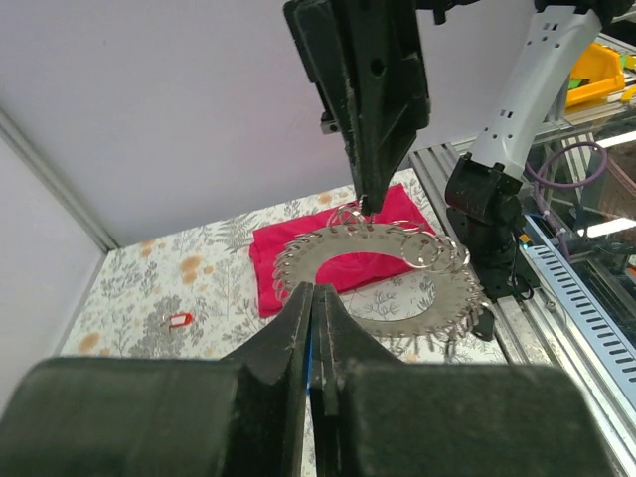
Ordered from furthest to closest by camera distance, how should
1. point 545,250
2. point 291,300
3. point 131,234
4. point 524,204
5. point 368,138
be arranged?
point 131,234, point 524,204, point 545,250, point 368,138, point 291,300

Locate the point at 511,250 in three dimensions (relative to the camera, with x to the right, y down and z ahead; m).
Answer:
(0.276, 0.010, 0.556)

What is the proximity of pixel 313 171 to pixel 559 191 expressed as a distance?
1.547ft

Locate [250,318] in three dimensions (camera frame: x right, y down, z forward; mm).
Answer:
(-112, 120, 620)

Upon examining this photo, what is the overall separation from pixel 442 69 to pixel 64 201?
2.709ft

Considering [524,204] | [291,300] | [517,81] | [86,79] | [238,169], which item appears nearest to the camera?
[291,300]

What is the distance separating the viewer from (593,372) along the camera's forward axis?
1.401ft

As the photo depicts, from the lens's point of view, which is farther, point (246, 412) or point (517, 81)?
point (517, 81)

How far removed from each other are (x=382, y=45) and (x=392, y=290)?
42.4 centimetres

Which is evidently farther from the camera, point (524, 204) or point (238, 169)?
point (238, 169)

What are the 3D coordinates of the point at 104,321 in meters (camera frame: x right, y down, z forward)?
(-0.401, 0.145, 0.713)

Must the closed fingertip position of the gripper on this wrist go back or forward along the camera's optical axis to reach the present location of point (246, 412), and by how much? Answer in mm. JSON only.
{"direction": "back", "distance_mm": 108}

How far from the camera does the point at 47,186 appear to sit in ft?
2.61

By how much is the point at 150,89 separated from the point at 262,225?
12.87 inches

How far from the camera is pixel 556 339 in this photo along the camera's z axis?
465 mm

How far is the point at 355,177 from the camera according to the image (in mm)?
227

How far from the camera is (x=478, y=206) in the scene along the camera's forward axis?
0.49 meters

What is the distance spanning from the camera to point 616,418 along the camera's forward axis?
1.278ft

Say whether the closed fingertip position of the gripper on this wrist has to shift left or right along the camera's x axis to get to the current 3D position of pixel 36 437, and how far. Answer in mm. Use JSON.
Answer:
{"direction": "left", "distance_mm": 18}

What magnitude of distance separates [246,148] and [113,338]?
44.0 cm

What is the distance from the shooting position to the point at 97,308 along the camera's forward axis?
745 millimetres

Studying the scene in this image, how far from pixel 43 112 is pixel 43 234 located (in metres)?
0.23

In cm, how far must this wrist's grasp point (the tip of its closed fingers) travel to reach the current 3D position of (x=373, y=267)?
46.6

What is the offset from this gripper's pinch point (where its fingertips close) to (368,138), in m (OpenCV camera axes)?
(0.031, -0.078, 0.070)

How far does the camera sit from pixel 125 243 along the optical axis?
3.075 ft

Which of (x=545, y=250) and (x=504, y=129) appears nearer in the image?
(x=504, y=129)

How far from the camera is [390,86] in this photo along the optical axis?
0.778ft
